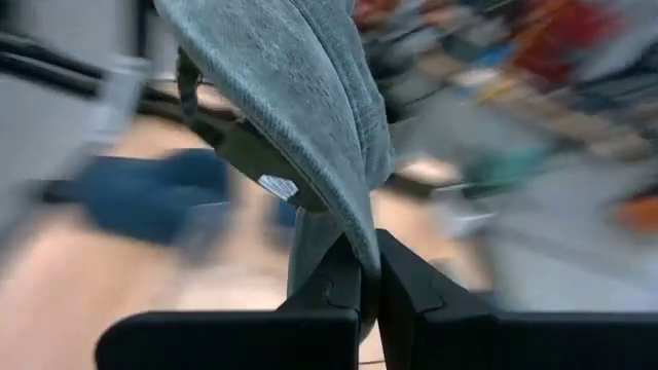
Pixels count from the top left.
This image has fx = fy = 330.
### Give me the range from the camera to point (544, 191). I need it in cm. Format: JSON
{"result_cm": 329.6}

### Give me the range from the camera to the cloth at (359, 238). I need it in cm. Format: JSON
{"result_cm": 8.6}

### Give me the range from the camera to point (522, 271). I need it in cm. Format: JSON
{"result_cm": 225.3}

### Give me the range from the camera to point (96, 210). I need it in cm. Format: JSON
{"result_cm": 43.8}

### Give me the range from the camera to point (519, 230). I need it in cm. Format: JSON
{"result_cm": 261.2}

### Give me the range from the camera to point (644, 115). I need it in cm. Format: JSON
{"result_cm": 352.0}

